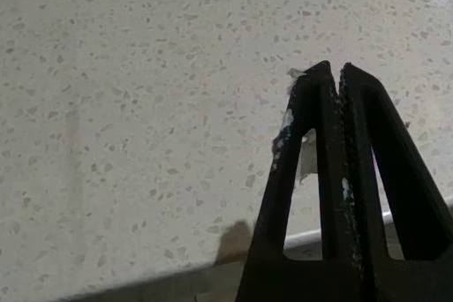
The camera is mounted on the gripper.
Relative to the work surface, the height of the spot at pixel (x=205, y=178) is 0.0 cm.
